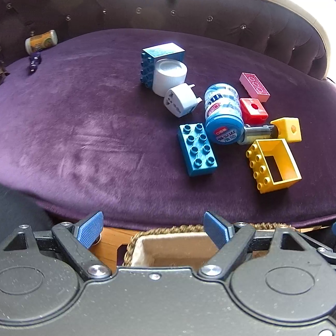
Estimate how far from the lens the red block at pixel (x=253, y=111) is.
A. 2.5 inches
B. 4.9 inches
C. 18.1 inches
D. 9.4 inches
D.
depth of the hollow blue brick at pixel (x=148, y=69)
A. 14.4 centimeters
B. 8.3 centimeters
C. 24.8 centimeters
C.
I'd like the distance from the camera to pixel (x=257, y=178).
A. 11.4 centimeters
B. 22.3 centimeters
B.
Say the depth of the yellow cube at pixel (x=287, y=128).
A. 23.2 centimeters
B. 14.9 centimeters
A.
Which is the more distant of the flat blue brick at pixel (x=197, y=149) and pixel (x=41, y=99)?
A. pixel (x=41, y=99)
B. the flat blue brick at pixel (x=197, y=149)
A.
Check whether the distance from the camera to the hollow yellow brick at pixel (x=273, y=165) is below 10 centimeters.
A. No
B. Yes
A.
